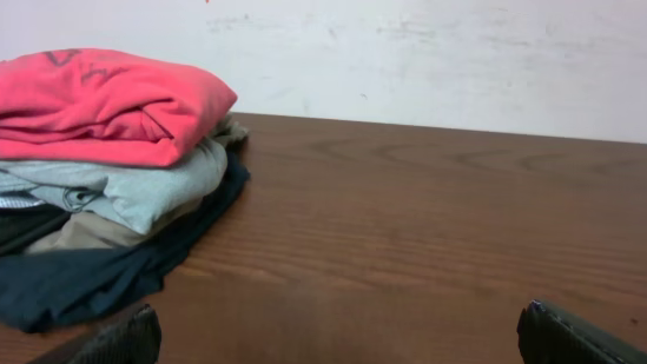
**Quick one: depth of point (348,97)? Tell me briefly.**
The depth of point (348,97) is 0.588 metres.

**I'm trying to figure out if point (17,249) or point (535,1) is closer to the camera. Which? Use a full sentence.**
Comparing point (17,249) with point (535,1), the nearer to the camera is point (17,249).

**Find the distance between the light-blue garment near (127,192) and point (17,249). Use a full sentence.**
The distance separating the light-blue garment near (127,192) and point (17,249) is roughly 0.103 metres.

**Not the pixel distance, the real one: how far is point (348,97) from point (149,126)? Tell me briefly.**
Going straight from point (348,97) to point (149,126) covers 0.364 metres.

**Who is nearer to the camera, the light-blue garment near (127,192) or point (496,14)? Use a full sentence.**
Of the light-blue garment near (127,192) and point (496,14), the shallower in depth is the light-blue garment near (127,192).

